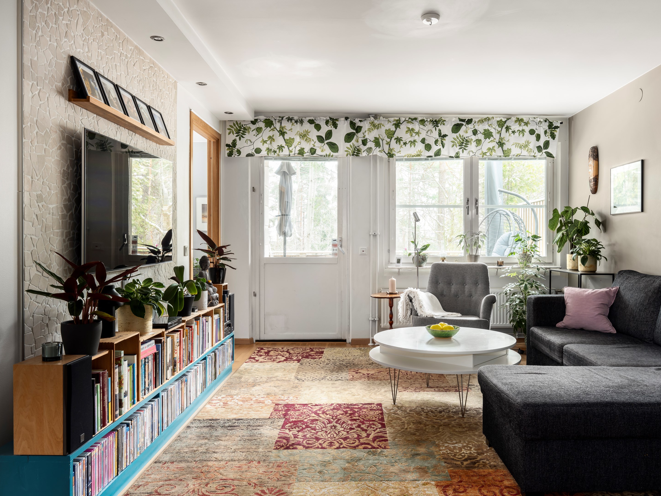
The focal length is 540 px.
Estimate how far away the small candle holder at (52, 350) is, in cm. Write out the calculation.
Endpoints: (41, 350), (62, 350)
True size ≈ 8.1 cm
Size in the image = 62 - 41 = 21 px
Depth = focal length × true size / size in the image = 540 × 8.1 / 21 = 208.3 cm
